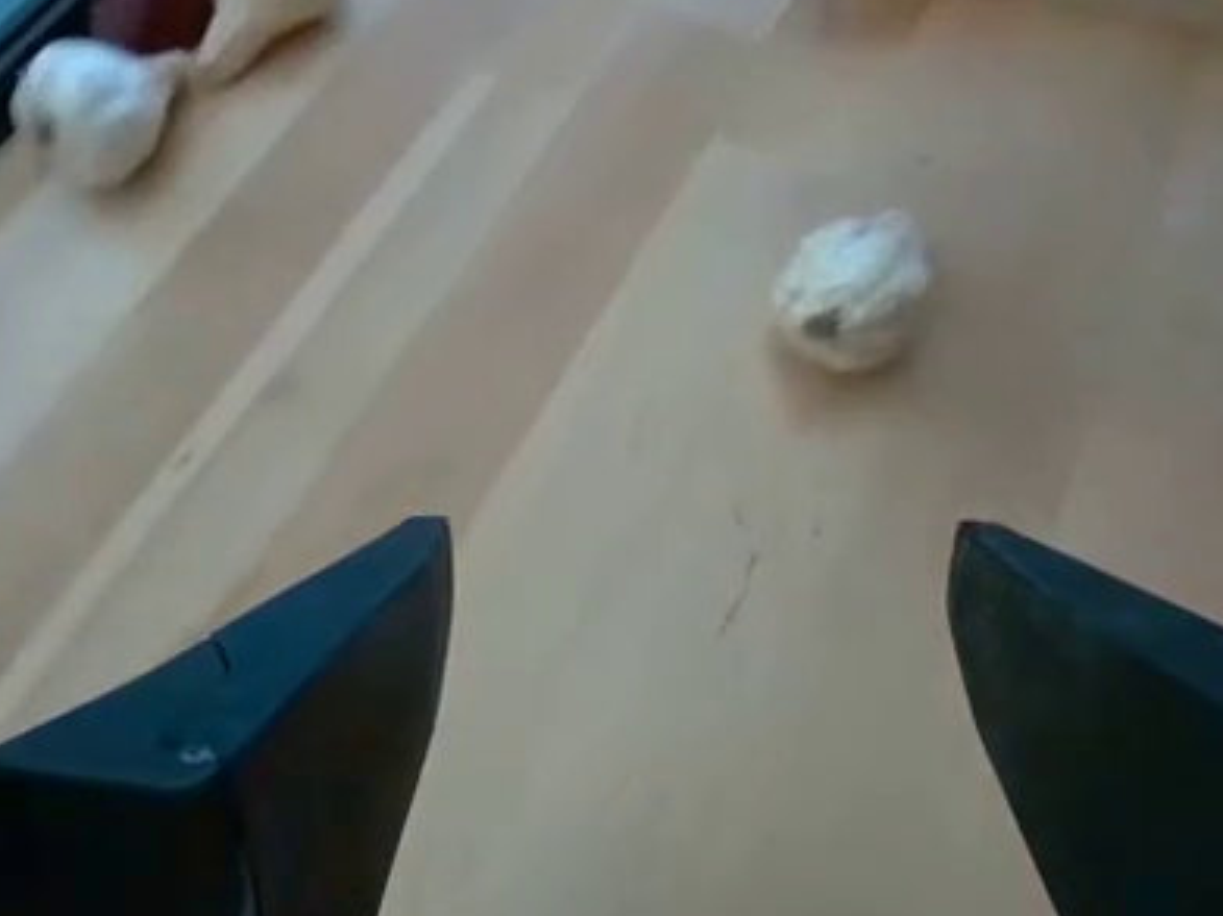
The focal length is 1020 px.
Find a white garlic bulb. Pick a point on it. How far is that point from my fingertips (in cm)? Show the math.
Where the fingertips would meet: at (678, 574), depth ≈ 11.0 cm
White garlic bulb: at (858, 273), depth ≈ 26.9 cm
Ahead = object depth - fingertip depth = 26.9 - 11.0 = 15.9 cm
Right of the fingertips ≈ 6.3 cm
Down from the fingertips ≈ -5.2 cm
Total distance = √(ahead² + right² + down²) = √(15.9² + 6.3² + (-5.2)²) = 17.9 cm
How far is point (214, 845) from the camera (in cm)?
6.8
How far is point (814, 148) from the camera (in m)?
0.34
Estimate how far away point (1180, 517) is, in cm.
26.6
